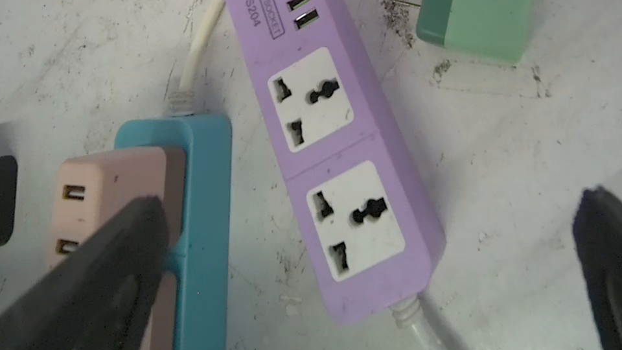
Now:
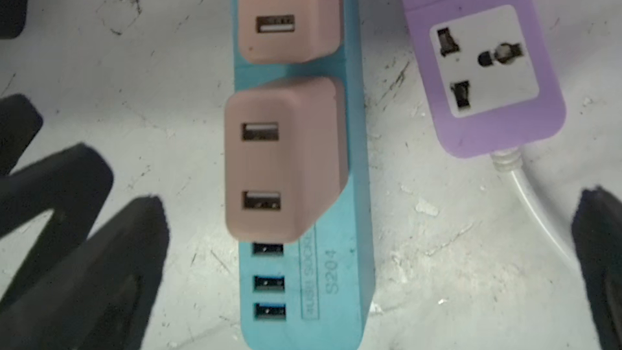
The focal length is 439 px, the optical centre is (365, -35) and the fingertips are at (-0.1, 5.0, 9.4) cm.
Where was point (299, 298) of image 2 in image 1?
out of view
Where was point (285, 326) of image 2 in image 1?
out of view
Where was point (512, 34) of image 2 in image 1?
[375, 189]
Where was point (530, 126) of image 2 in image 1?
[404, 280]
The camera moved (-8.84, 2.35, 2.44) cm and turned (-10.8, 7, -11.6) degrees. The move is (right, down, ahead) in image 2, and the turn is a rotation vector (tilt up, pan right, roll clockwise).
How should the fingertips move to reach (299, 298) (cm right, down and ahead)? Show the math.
In image 1: out of view, so can't triangulate
Estimated depth ~ 16.8 cm
Right of the camera ~ -2.5 cm
Down from the camera ~ 12.0 cm
From the fingertips = (right, down, depth) - fingertips = (-2.5, 12.0, 16.8) - (-0.1, 5.0, 9.4) = (-2.4, 7.0, 7.4) cm
Between the fingers? no
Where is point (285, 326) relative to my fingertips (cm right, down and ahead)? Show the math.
In image 1: out of view, so can't triangulate
Estimated depth ~ 16.8 cm
Right of the camera ~ -3.1 cm
Down from the camera ~ 13.0 cm
From the fingertips = (right, down, depth) - fingertips = (-3.1, 13.0, 16.8) - (-0.1, 5.0, 9.4) = (-3.0, 8.0, 7.4) cm
Between the fingers? no
